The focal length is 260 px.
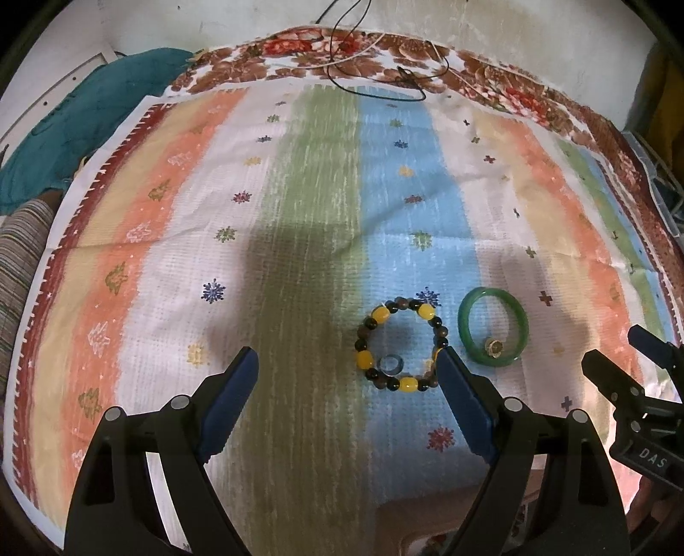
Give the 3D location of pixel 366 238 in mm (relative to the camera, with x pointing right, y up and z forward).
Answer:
(18, 41, 243)

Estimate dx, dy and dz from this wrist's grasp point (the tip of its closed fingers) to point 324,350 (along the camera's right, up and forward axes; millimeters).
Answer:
(-16, -16, 62)

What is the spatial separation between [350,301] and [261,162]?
0.21 metres

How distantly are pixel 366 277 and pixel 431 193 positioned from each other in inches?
5.40

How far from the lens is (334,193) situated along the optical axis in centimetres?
27.0

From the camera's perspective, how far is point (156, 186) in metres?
0.27

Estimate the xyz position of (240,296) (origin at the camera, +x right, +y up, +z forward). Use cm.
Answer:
(-8.9, -1.1, 20.7)

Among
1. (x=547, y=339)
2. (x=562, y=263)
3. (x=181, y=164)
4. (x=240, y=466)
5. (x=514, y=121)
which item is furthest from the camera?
(x=514, y=121)

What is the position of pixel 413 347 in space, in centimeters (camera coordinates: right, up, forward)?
(5.2, -5.1, 19.7)

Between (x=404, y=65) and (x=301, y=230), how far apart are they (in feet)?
1.91

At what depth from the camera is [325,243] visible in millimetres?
239

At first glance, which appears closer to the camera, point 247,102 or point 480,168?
point 480,168

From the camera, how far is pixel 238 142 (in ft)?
1.02

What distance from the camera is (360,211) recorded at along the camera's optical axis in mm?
259

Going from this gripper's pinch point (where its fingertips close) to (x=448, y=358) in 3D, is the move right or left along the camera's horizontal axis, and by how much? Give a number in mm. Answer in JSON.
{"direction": "right", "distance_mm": 43}

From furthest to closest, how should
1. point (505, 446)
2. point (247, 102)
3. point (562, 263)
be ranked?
1. point (247, 102)
2. point (562, 263)
3. point (505, 446)

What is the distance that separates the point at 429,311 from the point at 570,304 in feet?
0.62

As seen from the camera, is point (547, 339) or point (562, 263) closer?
point (547, 339)

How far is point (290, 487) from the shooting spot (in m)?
0.14

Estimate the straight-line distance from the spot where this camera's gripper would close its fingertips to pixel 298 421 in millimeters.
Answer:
78

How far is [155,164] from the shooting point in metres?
0.29

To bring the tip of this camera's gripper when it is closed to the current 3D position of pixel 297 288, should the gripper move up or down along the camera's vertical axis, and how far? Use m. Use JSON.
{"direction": "up", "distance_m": 0.030}

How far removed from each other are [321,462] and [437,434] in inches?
3.44

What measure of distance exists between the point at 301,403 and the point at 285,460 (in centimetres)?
4.5

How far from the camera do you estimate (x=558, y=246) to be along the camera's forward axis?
258 millimetres

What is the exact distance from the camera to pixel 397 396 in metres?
0.18

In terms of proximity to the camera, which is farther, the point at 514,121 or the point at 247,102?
the point at 514,121
